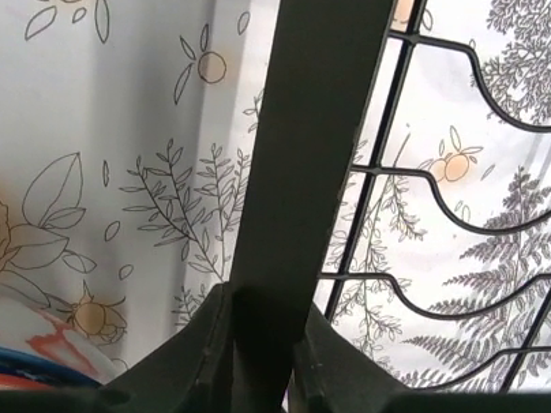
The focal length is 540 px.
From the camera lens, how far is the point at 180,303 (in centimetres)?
18.1

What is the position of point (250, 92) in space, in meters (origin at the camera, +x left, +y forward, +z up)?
(0.007, 0.155, 0.033)

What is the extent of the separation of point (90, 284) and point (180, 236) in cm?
3.2

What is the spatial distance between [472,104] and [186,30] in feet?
0.318

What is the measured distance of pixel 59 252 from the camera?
16.0 centimetres

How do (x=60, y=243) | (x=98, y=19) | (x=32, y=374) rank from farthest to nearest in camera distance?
(x=60, y=243)
(x=98, y=19)
(x=32, y=374)

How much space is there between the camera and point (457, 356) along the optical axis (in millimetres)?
238

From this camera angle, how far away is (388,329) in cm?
21.6

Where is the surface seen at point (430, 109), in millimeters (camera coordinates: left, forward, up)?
(-50, 175, 31)

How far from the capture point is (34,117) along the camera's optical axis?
0.140m

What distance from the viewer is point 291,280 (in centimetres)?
10.7

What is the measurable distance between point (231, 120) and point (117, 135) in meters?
0.032

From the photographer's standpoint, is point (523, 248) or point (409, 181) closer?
point (409, 181)

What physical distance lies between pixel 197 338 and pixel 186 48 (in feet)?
0.265

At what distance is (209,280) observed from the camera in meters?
0.180

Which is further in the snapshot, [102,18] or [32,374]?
[102,18]

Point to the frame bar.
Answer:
(329,98)

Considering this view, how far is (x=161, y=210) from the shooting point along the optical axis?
0.163 metres
